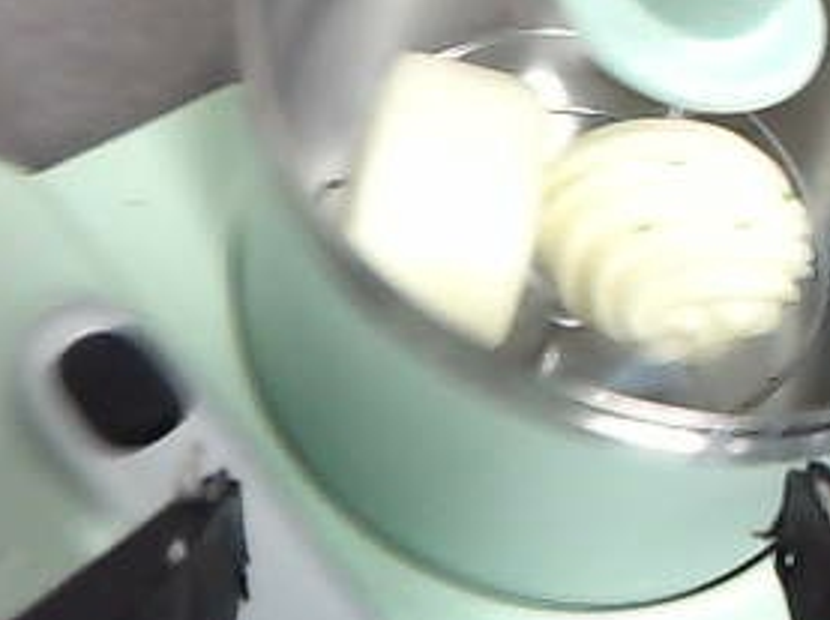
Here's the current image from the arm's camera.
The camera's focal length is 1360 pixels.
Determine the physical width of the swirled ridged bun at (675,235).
57 millimetres
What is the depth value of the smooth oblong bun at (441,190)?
261 millimetres
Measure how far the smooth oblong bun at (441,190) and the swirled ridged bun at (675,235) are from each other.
48 millimetres
